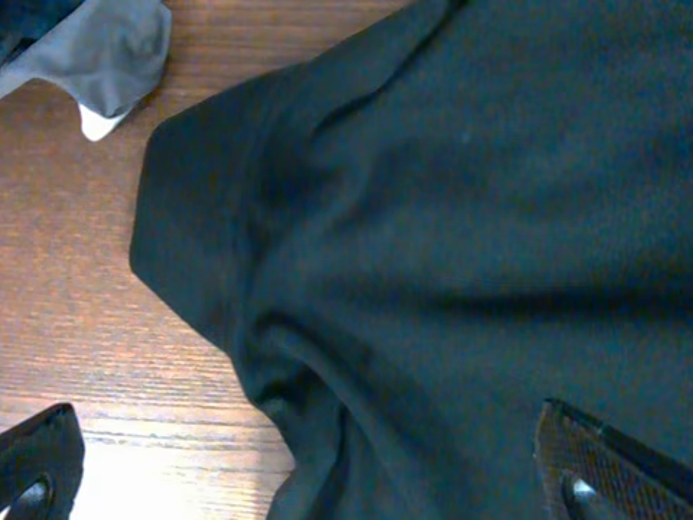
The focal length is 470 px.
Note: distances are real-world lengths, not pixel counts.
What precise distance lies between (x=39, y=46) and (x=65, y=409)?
5.78 inches

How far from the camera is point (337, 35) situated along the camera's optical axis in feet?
0.693

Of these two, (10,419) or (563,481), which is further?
(10,419)

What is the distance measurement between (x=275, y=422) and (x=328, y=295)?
0.061 m

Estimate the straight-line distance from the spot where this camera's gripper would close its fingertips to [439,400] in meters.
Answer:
0.124

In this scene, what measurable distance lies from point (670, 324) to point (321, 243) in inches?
5.88

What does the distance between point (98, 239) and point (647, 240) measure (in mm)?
244

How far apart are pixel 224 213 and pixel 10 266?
112 millimetres

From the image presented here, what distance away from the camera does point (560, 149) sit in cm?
20.6

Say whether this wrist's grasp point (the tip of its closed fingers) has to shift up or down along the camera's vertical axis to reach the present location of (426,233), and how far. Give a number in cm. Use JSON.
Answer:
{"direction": "up", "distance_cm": 4.6}

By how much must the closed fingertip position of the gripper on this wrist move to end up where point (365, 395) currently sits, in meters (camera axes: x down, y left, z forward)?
(0.025, -0.016, 0.111)

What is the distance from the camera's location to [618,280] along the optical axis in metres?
0.204

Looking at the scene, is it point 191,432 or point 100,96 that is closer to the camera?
point 100,96

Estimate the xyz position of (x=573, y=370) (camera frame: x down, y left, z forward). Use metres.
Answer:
(0.047, -0.095, 0.204)

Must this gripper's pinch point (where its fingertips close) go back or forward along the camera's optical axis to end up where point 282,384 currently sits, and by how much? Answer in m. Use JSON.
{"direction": "forward", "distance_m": 0.113}

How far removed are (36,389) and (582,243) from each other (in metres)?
0.260

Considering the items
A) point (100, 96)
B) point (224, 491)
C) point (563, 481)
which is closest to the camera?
point (563, 481)

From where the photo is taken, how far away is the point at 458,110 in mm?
209

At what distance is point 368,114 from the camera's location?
0.689ft

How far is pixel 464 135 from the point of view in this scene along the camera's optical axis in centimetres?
20.8

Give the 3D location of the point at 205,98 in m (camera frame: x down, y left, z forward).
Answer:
(-0.075, 0.066, 0.214)

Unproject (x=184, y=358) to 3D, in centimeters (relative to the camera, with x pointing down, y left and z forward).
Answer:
(4.6, 7.6, 21.2)

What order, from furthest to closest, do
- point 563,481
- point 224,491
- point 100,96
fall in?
point 224,491, point 100,96, point 563,481

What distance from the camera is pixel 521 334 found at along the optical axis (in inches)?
8.08

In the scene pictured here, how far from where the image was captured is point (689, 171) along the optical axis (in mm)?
203

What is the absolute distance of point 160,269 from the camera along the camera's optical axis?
212 millimetres
